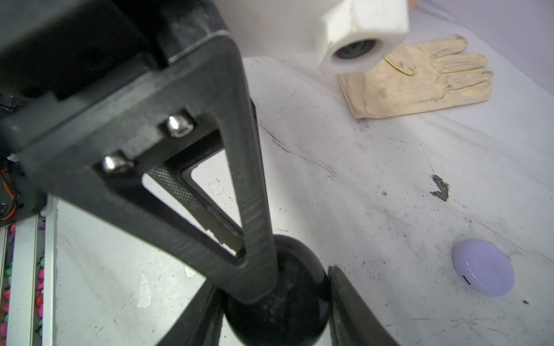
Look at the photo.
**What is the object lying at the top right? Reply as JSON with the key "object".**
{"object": "cream work glove"}

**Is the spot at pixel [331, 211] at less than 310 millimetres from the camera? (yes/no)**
yes

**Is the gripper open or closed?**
The gripper is at least partly open, with its fingers apart.

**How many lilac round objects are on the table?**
Just one.

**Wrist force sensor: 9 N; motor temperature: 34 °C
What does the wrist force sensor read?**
The wrist force sensor reads 9 N.

